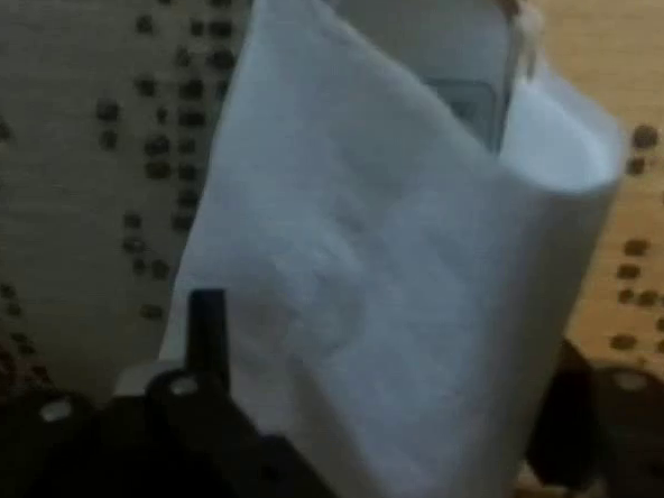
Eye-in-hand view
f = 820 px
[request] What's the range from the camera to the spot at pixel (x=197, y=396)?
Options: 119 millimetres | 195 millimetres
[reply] 119 millimetres
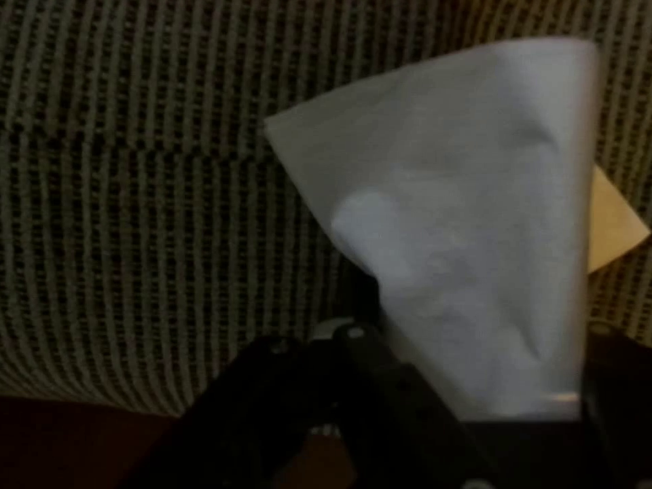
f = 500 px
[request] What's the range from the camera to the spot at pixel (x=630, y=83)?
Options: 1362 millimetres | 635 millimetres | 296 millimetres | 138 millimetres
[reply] 138 millimetres
